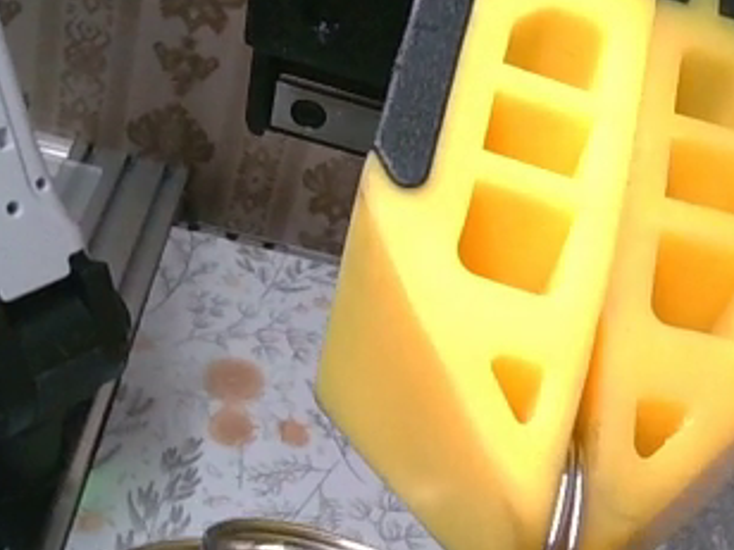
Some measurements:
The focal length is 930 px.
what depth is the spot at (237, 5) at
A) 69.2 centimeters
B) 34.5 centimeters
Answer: A)
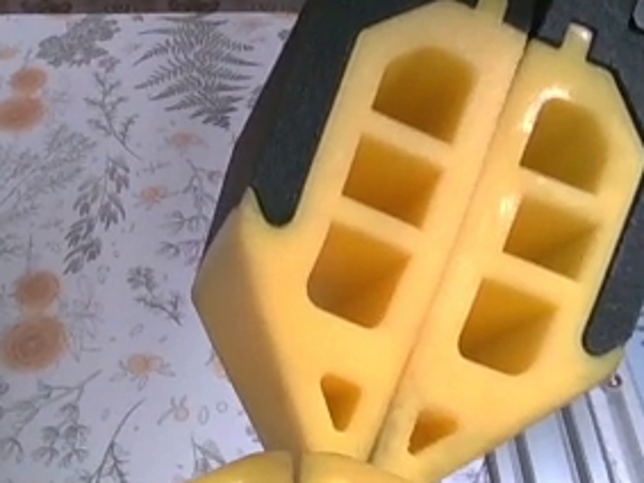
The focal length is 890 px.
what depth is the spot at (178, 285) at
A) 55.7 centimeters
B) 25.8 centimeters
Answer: A)
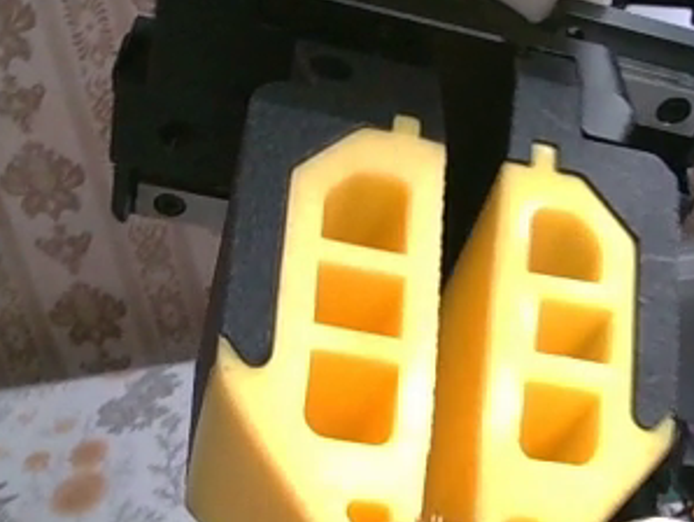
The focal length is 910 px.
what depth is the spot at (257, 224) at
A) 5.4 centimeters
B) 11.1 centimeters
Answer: B)
